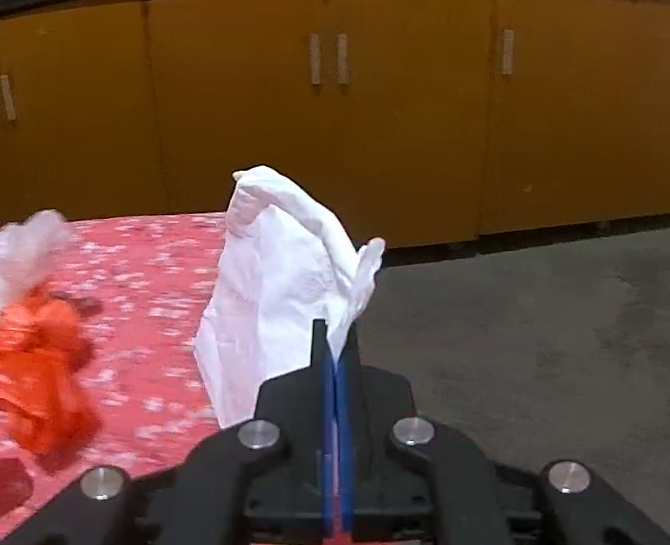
Which object has the greater depth, the spot at (601, 230) or the spot at (130, 180)?
1: the spot at (601, 230)
2: the spot at (130, 180)
1

How much larger is the depth of the spot at (5, 312) than that of the spot at (361, 457)?
1: 0.25 meters
2: 0.38 meters
3: 0.17 meters
3

Judging from the image, how far is the spot at (245, 163) from the spot at (553, 234)?
1: 0.50 meters
2: 0.91 meters
3: 3.03 meters
4: 1.66 meters
2

Is the separation between the spot at (245, 163) and the camera under 2 meters?
1: Yes
2: No
1

